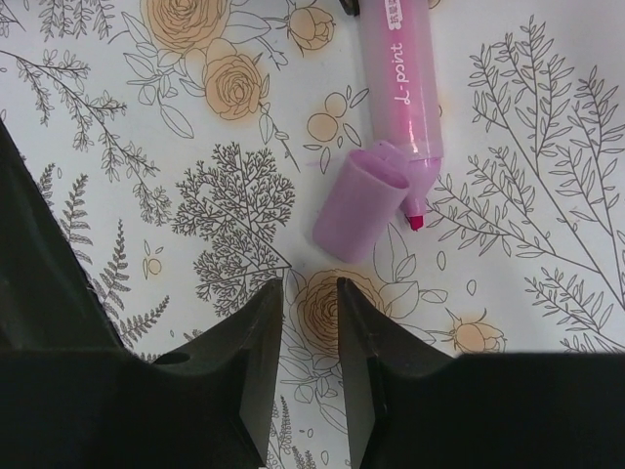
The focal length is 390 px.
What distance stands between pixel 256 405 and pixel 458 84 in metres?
0.128

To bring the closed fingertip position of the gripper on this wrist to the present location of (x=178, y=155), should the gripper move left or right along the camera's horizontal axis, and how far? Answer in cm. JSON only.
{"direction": "left", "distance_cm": 5.9}

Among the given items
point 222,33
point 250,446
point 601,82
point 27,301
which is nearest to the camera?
point 250,446

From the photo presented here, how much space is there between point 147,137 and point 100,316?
0.308ft

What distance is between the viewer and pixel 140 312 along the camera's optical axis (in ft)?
0.616

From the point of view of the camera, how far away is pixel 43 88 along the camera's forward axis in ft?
0.602

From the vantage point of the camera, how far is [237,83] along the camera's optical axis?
0.527 ft

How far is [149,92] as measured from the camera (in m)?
0.171

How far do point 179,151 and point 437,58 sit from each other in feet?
0.373

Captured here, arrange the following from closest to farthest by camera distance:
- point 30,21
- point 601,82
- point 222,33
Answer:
point 601,82, point 222,33, point 30,21

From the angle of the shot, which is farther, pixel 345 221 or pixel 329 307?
pixel 329 307

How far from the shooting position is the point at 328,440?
0.568 feet

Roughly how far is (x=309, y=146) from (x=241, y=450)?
11.6 cm

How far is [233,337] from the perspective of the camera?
8.8cm

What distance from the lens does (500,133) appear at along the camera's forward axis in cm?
14.0

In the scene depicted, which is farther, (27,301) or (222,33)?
(27,301)

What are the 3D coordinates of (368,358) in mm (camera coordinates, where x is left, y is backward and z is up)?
(-11, -75, -23)

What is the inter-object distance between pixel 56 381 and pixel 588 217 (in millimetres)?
161

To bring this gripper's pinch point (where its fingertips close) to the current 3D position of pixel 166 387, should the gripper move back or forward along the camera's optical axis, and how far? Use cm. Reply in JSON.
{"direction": "back", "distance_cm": 10.7}

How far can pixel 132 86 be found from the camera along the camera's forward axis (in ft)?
0.566

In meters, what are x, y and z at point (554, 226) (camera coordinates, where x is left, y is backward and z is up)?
(-0.089, -0.140, 0.005)

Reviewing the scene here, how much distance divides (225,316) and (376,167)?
3.84 inches

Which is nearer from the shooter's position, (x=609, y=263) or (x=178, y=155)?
(x=609, y=263)

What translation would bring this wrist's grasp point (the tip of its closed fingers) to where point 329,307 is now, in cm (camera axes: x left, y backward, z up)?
(-0.9, -1.5, -1.0)

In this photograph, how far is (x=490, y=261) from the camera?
0.481ft

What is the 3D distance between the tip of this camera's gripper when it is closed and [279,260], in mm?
24

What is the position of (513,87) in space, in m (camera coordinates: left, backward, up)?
(-0.072, -0.137, 0.054)
